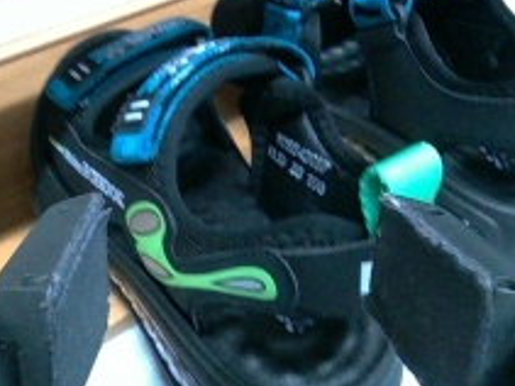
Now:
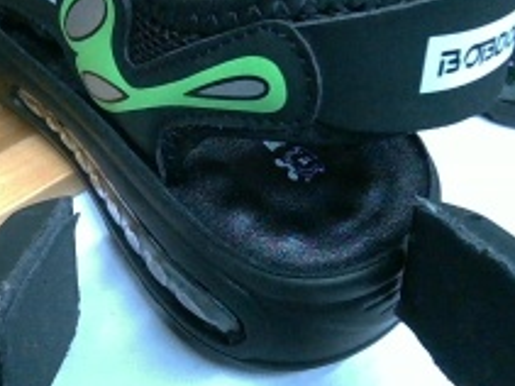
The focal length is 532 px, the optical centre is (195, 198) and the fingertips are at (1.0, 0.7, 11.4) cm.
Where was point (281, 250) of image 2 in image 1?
out of view
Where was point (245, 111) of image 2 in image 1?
[251, 297]
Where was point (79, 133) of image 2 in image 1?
[136, 290]
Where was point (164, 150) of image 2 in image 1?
[197, 313]
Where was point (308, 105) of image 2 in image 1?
[290, 299]
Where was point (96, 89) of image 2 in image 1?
[151, 266]
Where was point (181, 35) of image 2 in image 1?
[209, 248]
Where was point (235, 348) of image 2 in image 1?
out of view
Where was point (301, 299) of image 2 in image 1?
out of view
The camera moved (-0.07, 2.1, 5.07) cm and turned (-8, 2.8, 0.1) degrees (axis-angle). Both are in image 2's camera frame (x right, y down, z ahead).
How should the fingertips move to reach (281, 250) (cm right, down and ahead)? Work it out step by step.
Same point in image 1: out of view, so can't triangulate
Estimated depth ≈ 10.5 cm
Right of the camera = (x - centre x) * depth / focal length = (281 - 195) * 10.5 / 532 = 1.7 cm
Down from the camera = (y - centre y) * depth / focal length = (250 - 198) * 10.5 / 532 = 1.0 cm
From the fingertips = (right, down, depth) - fingertips = (1.7, 1.0, 10.5) - (1.0, 0.7, 11.4) = (0.7, 0.3, -0.9) cm
Between the fingers? yes
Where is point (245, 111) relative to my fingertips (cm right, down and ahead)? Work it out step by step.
Same point in image 1: (251, 297)
Lens distortion: small
Corrected for the turn = (251, 297) rotated by (8, -2.8, -0.1) degrees = (224, 221)
Disparity in y = 221 - 111 = 110 px
Pixels from centre = 221 - 198 = 23 px
Depth = (focal length * move down - pixels from centre * move ahead) / disparity = (532 * 2.1 - 23 * 5.07) / 110 = (1117.2 - 116.61) / 110 = 1000.59 / 110 = 9.1 cm
Right of the camera = (x - centre x) * depth / focal length = (245 - 195) * 9.1 / 532 = 0.9 cm
Down from the camera = (y - centre y) * depth / focal length = (111 - 198) * 9.1 / 532 = -1.5 cm
From the fingertips = (right, down, depth) - fingertips = (0.9, -1.5, 9.1) - (1.0, 0.7, 11.4) = (-0.1, -2.2, -2.3) cm
Between the fingers? no
